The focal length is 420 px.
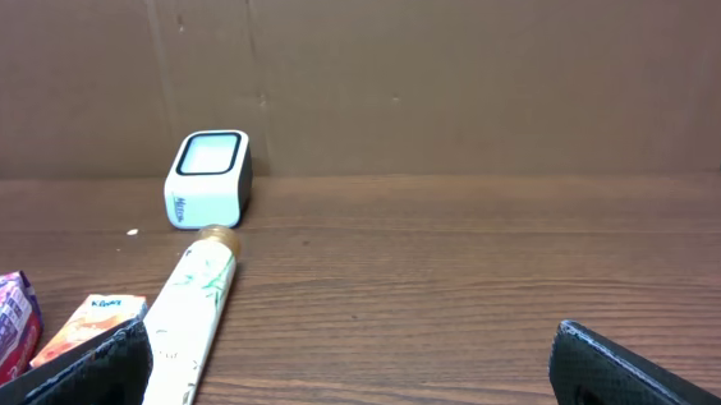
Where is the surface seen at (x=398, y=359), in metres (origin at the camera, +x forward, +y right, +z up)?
(0.324, 0.029, -0.121)

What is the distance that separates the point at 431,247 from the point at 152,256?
1.023 ft

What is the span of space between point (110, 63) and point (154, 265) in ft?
1.117

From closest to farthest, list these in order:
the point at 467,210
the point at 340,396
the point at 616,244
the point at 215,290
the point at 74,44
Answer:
the point at 340,396 → the point at 215,290 → the point at 616,244 → the point at 467,210 → the point at 74,44

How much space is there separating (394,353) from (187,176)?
1.065ft

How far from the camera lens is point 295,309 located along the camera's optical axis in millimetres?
377

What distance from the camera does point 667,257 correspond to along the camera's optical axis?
16.93 inches

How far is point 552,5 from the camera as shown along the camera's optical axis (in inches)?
20.62

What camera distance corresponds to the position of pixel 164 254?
18.22 inches

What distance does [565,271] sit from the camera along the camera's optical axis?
0.415 meters

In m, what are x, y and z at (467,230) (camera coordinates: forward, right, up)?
(0.490, 0.124, -0.033)

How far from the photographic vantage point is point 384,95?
0.589 m

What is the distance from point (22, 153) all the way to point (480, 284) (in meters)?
0.748

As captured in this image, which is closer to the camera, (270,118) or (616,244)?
(616,244)

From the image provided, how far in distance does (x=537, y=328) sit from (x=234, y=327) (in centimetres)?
25.6

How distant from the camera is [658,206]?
0.525 m

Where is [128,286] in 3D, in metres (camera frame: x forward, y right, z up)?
(0.412, -0.235, -0.085)

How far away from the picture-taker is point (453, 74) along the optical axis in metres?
0.570

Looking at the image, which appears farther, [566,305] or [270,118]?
[270,118]

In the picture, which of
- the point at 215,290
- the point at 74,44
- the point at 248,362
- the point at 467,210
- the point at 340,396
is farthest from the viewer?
the point at 74,44

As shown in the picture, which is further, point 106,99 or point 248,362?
point 106,99

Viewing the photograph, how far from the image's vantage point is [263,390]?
0.989 ft

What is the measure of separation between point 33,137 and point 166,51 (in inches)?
11.41
